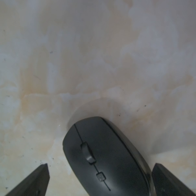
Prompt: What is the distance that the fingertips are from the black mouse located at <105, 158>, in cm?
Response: 1.5 cm

